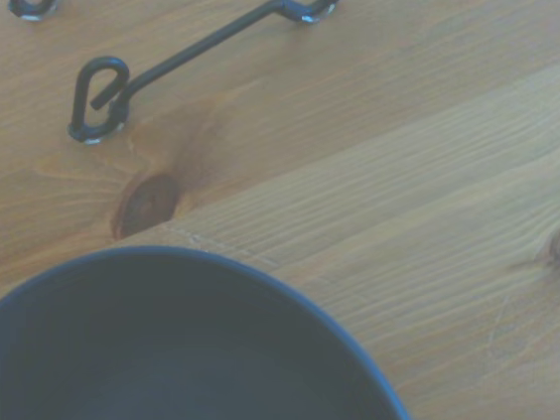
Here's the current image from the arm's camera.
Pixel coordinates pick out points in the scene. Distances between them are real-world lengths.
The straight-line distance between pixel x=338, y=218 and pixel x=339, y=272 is two centimetres.
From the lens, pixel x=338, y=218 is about twenty-two centimetres away.
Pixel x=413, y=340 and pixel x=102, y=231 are twelve centimetres apart.
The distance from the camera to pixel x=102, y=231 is twenty-four centimetres.
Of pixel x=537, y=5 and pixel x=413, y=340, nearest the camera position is pixel x=413, y=340.
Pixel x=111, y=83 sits twenty-three centimetres from the camera.
